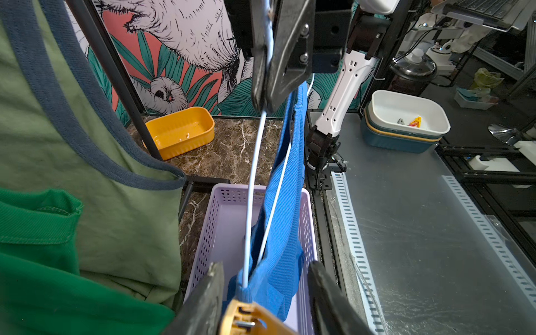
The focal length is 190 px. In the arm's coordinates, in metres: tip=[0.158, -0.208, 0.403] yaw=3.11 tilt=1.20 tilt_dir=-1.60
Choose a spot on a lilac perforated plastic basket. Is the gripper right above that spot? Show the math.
Lilac perforated plastic basket: pixel (220, 246)
Where the gripper would land: (268, 325)
Offset right in the image ~ -0.119 m
Offset up in the image ~ 0.150 m
Image right, in the arm's axes = (cos(yaw), sin(yaw)) = (cos(3.11), sin(3.11)) = (-1.000, 0.032)
Image up, in the arm's axes = (-sin(yaw), cos(yaw)) = (-0.032, -1.000)
Move = offset right * image right + offset up * image up = -0.119 * (-1.000, 0.032) + 0.150 * (-0.032, -1.000) = (0.114, -0.154) m
Target = tip + move = (0.158, -0.208) + (0.114, -0.154) = (0.272, -0.362) m
Distance to move = sqrt(0.114**2 + (-0.154)**2) = 0.192 m
Lined up (within 0.02 m)? 0.192 >= 0.02, so no
